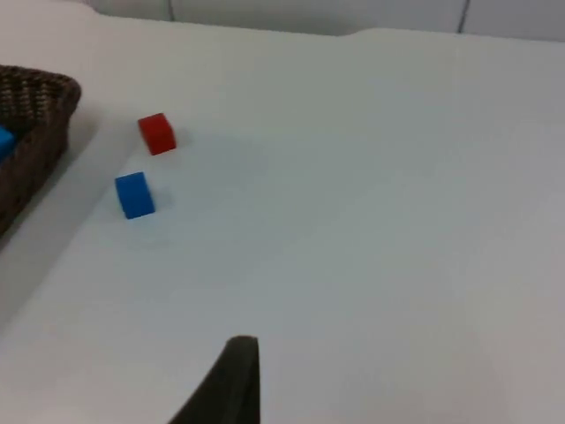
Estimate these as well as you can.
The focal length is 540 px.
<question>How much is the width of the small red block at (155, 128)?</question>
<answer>0.030 meters</answer>
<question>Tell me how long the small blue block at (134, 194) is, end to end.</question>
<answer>0.040 meters</answer>
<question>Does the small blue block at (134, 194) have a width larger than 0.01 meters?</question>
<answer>yes</answer>
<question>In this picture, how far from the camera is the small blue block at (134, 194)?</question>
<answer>0.501 meters</answer>
